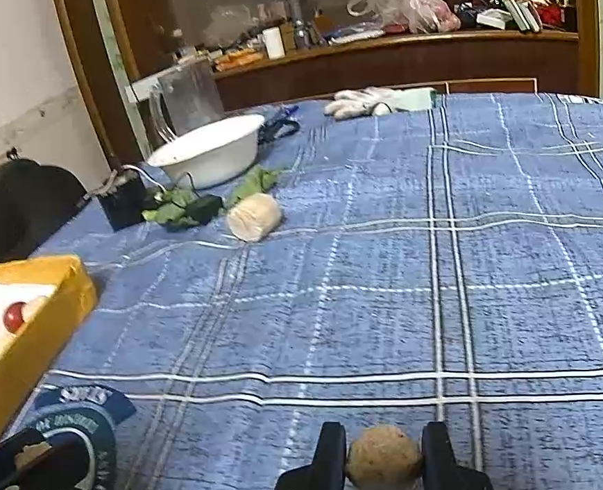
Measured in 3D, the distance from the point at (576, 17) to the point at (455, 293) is 873 mm.
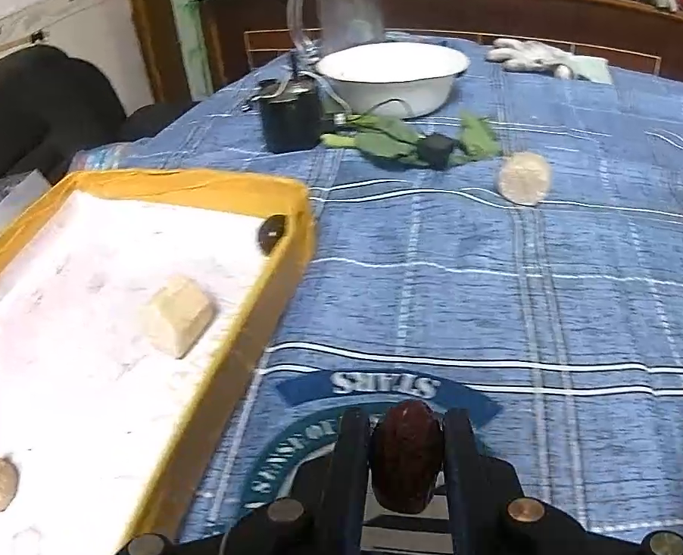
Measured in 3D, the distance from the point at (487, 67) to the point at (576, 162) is 263 mm.
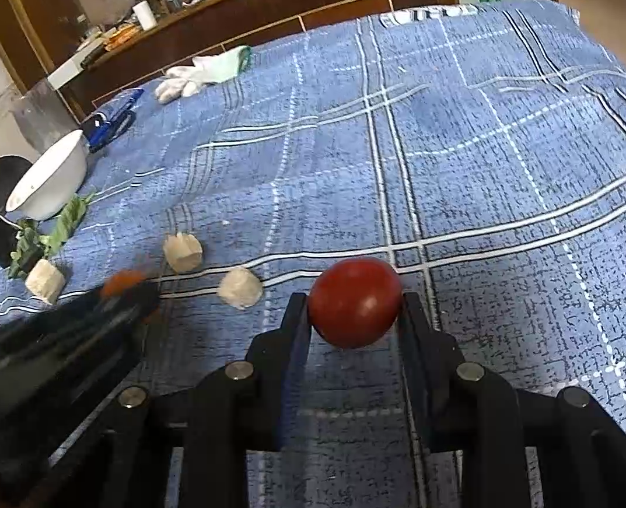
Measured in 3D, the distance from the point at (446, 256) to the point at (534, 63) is 207 mm.
